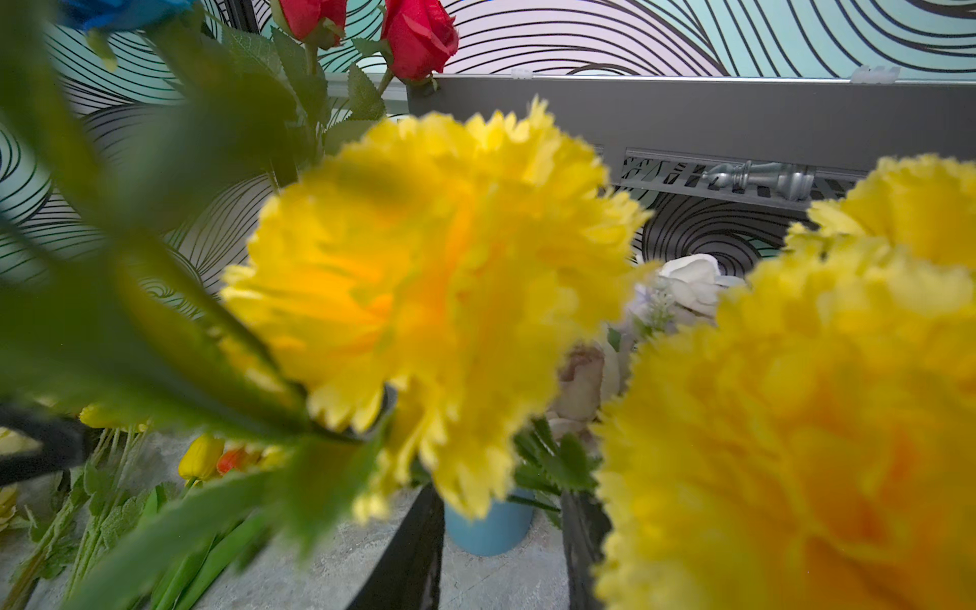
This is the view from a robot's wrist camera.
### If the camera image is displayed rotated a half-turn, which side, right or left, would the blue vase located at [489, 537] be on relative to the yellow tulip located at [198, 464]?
left

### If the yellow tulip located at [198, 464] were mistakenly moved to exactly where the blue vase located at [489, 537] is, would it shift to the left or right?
right

